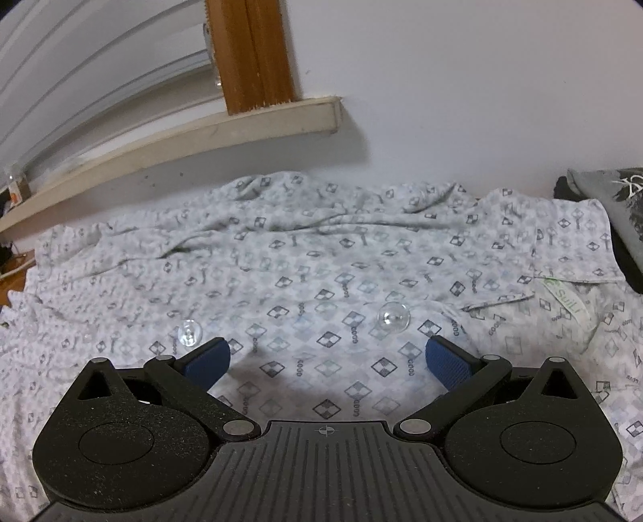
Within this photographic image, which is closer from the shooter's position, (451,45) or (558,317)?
(558,317)

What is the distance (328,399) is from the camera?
0.121 metres

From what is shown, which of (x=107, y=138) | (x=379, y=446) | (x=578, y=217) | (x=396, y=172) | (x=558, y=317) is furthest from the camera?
(x=107, y=138)

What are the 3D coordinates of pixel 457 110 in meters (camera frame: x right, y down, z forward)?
(0.140, -0.164, 0.272)

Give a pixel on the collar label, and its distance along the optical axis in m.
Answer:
[569, 305], 0.138 m

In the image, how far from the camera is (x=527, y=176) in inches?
11.69

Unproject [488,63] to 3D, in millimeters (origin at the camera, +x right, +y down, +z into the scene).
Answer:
(173, -213, 233)

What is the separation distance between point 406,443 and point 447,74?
1.074ft

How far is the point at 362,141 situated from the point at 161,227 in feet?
0.839

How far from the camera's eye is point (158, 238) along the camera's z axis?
0.297 meters

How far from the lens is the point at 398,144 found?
1.000ft

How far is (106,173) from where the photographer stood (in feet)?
1.016

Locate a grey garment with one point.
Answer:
[611,209]

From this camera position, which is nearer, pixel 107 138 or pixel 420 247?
pixel 420 247

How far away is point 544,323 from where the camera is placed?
13.6 cm

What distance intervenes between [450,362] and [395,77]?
28.1 cm

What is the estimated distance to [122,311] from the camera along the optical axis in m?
0.204

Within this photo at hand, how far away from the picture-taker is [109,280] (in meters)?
0.249

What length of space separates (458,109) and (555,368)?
295mm
